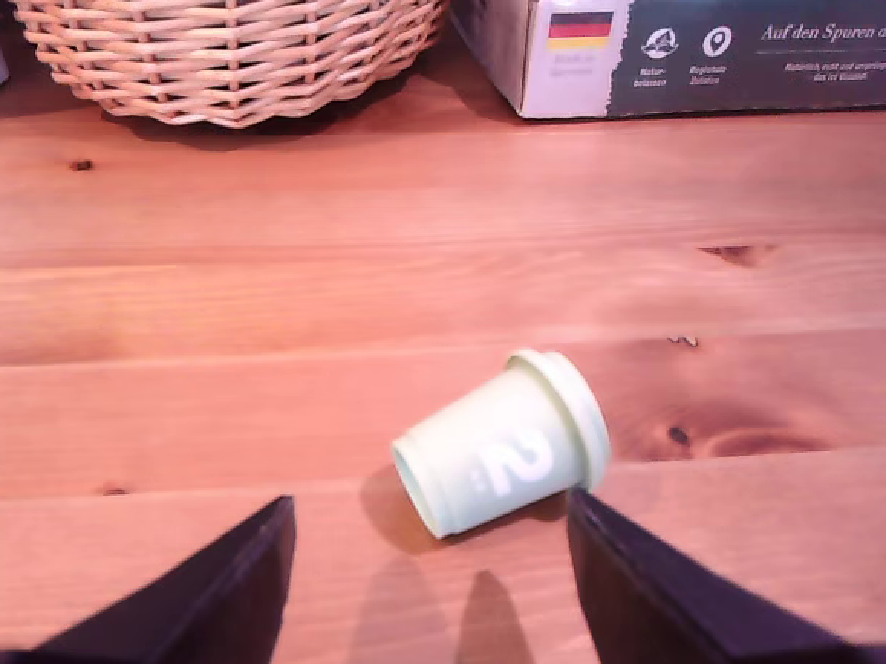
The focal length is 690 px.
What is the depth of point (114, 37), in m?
0.255
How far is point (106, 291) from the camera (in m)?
0.228
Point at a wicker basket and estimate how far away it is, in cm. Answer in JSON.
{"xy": [234, 57], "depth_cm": 26.2}
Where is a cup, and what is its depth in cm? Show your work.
Pixel: (524, 439)
Edges: (398, 472), (599, 405)
Size in pixels = sqrt((599 - 398)**2 + (472 - 405)**2) = 212 px
Actual size ~ 4.8 cm
Depth = focal length * actual size / size in pixels = 690 * 4.8 / 212 = 15.6 cm
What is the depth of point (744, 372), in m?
0.207
